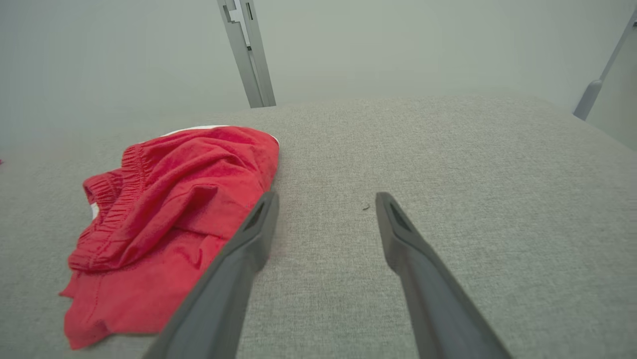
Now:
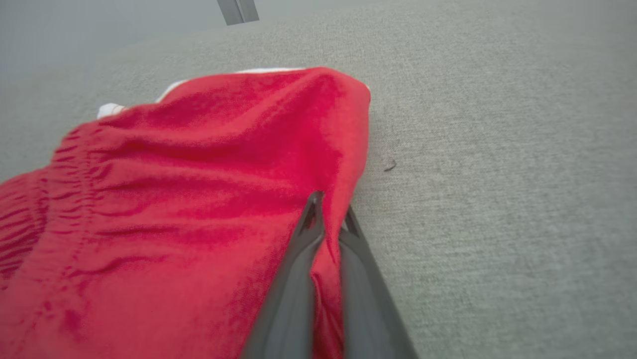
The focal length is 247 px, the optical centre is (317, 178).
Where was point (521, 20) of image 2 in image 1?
[458, 116]
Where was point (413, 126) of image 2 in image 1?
[381, 184]
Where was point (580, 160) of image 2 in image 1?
[477, 205]
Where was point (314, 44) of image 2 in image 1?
[320, 129]
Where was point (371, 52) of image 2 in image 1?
[357, 136]
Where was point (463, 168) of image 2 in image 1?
[408, 209]
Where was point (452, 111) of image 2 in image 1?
[405, 176]
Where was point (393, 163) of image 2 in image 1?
[368, 206]
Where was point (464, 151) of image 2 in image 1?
[409, 199]
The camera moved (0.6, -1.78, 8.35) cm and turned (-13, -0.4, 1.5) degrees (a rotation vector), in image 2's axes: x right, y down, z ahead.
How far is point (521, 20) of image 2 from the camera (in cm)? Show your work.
Same point in image 1: (458, 116)
Lens distortion: too large to triangulate
Estimated depth ≈ 19.7 cm
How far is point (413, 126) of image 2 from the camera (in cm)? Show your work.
Same point in image 1: (381, 184)
Lens distortion: small
Corrected for the turn = (381, 184) rotated by (13, 0.4, -1.5) degrees = (384, 125)
Disparity in x = 384 - 413 = -29 px
Pixels from centre = 384 - 317 = 67 px
Depth = (focal length * move right - pixels from centre * move ahead) / disparity = (247 * 0.6 - 67 * 8.35) / (-29) = (148.2 - 559.45) / (-29) = -411.25 / (-29) = 14.2 cm
